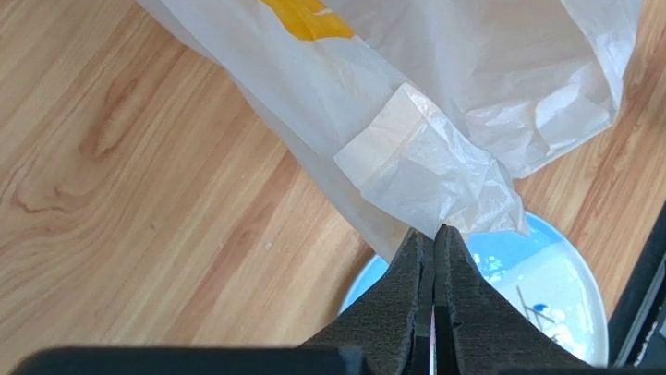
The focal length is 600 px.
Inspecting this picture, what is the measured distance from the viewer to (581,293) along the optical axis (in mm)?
417

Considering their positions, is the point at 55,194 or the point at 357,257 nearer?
the point at 55,194

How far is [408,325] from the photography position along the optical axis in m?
0.09

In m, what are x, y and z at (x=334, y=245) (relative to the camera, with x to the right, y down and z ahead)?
(0.003, 0.036, 0.384)

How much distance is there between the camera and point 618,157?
0.44 metres

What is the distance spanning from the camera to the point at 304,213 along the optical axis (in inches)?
14.97

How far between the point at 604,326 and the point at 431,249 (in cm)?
35.4

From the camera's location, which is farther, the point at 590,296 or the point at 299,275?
the point at 590,296

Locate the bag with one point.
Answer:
(463, 6)

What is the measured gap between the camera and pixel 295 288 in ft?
1.24

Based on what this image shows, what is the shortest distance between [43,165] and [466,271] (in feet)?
0.97

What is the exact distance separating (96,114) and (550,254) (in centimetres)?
30.2

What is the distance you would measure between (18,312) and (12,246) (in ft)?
0.11

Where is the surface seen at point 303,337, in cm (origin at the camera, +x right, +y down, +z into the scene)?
(-1.6, 9.2, 37.9)

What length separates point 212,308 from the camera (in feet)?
1.20

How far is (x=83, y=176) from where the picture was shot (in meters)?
0.35

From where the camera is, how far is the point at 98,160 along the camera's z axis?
1.159 ft
